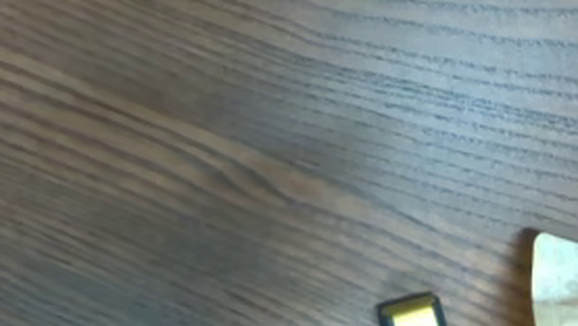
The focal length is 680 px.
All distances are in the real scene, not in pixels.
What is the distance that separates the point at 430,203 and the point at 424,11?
76mm

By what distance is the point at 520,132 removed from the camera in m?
0.268

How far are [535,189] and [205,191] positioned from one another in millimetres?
130

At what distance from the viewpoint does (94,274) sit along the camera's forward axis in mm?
272

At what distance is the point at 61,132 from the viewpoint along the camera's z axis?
0.872 feet

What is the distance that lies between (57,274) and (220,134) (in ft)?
0.275

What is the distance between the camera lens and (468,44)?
264 millimetres

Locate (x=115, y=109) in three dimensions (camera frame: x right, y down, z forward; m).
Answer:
(-0.068, -0.021, 0.265)

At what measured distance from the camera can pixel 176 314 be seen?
0.897ft

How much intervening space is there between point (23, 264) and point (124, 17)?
10.4cm

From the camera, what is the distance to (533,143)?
0.881ft

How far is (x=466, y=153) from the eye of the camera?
0.269m

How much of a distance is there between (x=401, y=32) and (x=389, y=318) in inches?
4.30

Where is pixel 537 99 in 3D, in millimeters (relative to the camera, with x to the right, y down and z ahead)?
(98, -25, 267)

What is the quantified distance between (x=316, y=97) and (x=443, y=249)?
7.8 centimetres

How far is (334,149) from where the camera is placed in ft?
0.879

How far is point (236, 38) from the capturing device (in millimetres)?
263

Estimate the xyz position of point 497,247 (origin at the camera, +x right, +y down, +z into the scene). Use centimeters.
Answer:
(8.2, 3.3, 27.3)
